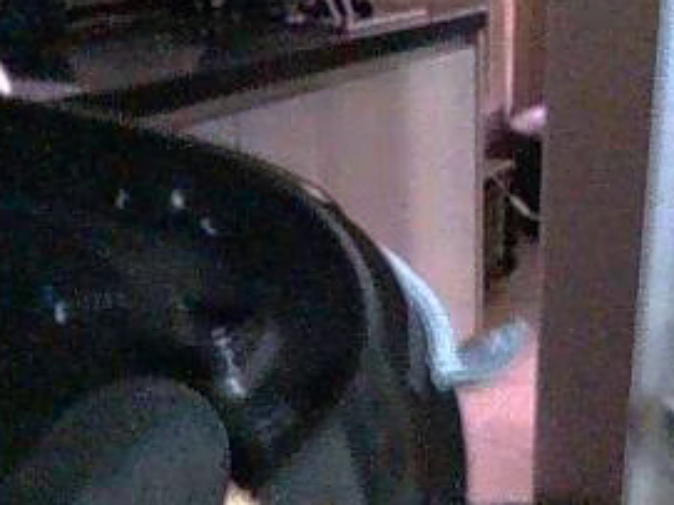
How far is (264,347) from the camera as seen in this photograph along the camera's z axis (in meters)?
0.268

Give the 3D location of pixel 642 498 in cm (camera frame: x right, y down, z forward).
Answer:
(11.1, 9.0, 35.2)

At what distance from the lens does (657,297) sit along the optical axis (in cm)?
32.5

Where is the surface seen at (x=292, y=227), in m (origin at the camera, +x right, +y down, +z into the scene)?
(-0.012, -0.006, 0.282)

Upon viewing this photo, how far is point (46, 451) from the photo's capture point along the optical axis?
0.279ft

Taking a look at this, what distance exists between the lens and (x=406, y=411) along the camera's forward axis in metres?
0.270

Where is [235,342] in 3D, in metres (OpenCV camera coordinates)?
(-0.026, 0.024, 0.271)

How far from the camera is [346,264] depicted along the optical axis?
0.896ft

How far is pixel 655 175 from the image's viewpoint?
0.315 m

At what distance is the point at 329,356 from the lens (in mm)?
261

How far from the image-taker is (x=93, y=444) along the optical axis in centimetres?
8.6

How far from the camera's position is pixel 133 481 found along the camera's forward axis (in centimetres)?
8.3
